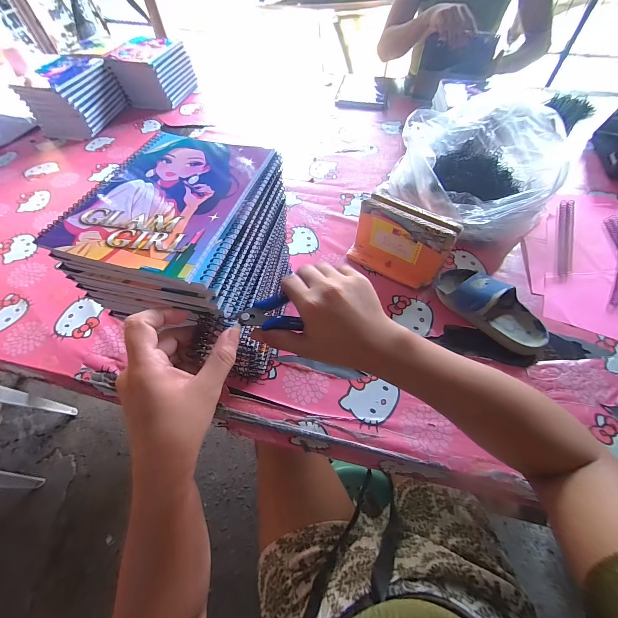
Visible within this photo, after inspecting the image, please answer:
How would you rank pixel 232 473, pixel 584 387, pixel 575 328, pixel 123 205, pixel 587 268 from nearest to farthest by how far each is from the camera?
pixel 123 205 < pixel 584 387 < pixel 575 328 < pixel 587 268 < pixel 232 473

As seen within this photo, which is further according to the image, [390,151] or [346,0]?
[346,0]

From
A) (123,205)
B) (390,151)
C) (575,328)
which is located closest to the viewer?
(123,205)

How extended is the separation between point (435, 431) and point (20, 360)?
24.90 inches

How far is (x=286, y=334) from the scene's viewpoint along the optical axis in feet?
0.871

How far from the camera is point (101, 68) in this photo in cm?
80.9

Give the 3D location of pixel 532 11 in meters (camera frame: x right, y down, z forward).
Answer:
(0.750, -0.996, 0.942)

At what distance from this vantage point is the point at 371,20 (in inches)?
50.43

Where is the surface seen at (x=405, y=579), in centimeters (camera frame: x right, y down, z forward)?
(11.8, 33.0, 34.3)

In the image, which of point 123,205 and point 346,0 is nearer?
point 123,205

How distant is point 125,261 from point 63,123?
91.3cm

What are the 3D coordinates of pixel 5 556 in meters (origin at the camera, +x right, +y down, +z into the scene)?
(-1.094, 0.892, 1.012)

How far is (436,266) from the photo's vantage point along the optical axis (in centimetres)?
49.7

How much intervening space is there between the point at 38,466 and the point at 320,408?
143.1 centimetres

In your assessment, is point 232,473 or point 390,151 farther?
point 232,473

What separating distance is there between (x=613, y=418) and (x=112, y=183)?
2.206ft

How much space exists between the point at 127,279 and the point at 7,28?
183.9 cm

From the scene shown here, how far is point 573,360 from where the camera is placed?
420mm

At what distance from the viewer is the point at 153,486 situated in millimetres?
199

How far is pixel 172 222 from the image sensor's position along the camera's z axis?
10.07 inches

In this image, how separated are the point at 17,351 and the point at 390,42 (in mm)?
1324

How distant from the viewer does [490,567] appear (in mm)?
380

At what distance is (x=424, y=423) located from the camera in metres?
0.380
